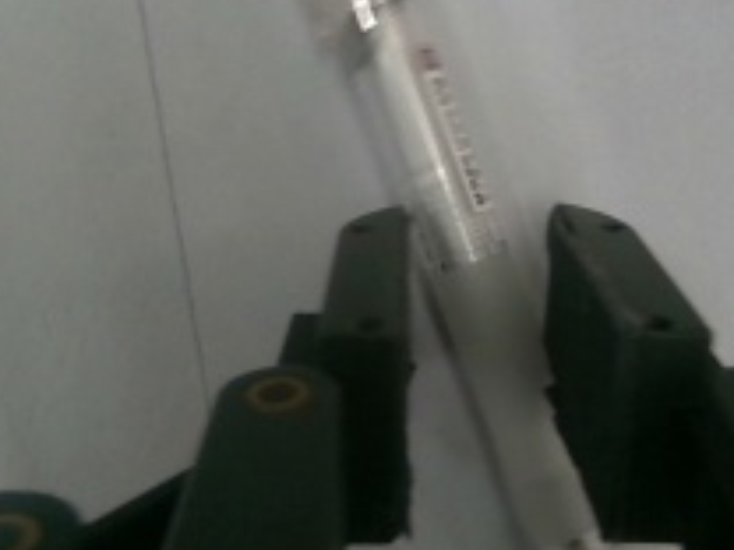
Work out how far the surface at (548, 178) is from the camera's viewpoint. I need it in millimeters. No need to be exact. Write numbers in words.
one hundred ten millimetres

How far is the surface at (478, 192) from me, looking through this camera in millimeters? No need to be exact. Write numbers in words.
one hundred ten millimetres

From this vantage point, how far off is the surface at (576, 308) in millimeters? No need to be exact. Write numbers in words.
eighty-one millimetres

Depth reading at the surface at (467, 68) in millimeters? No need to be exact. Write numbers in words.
one hundred ten millimetres

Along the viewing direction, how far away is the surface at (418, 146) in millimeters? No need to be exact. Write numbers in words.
one hundred eleven millimetres

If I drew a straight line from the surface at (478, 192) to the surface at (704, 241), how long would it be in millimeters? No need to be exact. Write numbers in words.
thirty-four millimetres

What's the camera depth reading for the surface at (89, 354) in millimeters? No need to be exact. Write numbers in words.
one hundred fifteen millimetres

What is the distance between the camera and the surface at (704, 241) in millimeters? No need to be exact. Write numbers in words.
one hundred eight millimetres

